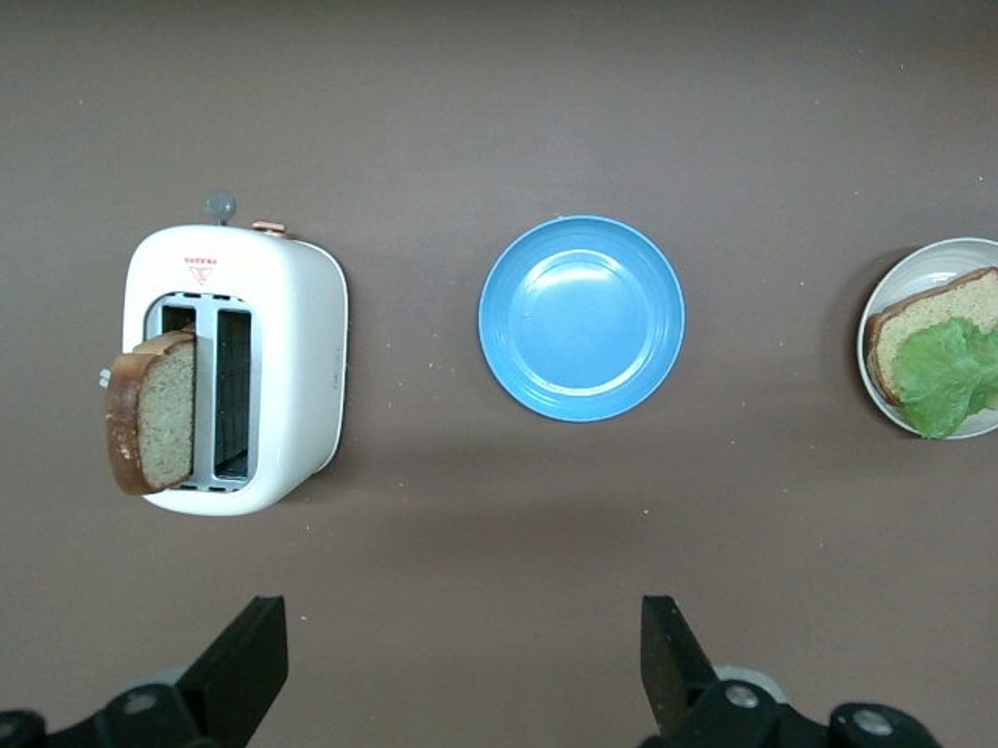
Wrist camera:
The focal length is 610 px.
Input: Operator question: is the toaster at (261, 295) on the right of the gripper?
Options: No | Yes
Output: No
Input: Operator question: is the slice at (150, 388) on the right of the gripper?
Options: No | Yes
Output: No
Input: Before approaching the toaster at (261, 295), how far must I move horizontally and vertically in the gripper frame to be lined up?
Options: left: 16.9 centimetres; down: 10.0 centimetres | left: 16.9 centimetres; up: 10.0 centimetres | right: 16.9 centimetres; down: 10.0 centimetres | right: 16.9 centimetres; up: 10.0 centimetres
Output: left: 16.9 centimetres; up: 10.0 centimetres
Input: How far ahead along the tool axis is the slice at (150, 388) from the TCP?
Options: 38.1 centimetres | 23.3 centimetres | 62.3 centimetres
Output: 23.3 centimetres
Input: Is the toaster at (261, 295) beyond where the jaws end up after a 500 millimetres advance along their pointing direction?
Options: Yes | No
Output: No
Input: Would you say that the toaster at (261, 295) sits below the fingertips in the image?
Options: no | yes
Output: no
